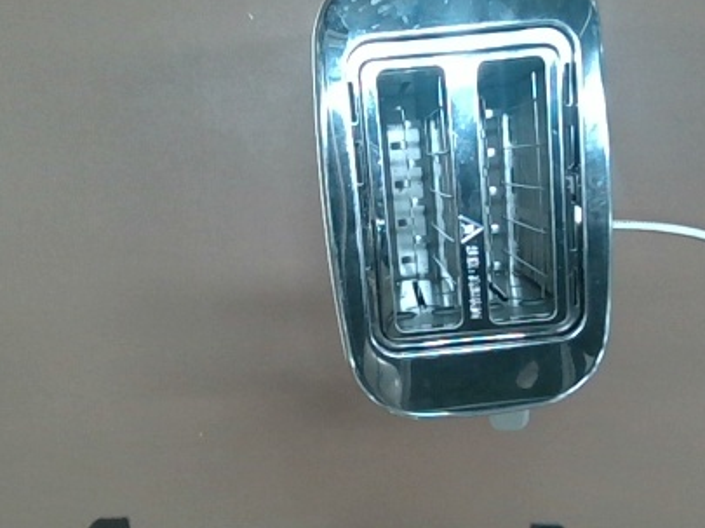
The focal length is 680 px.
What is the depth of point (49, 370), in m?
0.560
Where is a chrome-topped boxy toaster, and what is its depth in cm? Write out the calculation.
Location: (458, 89)
Edges: (322, 191), (607, 172)
Apparent span = √((607 − 322)² + (191 − 172)²) = 286 px
Real span ≈ 15.2 cm
Depth = focal length × real span ÷ apparent span = 680 × 15.2 ÷ 286 = 36.1 cm
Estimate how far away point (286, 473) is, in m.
0.582
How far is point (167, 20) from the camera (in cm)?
51.0
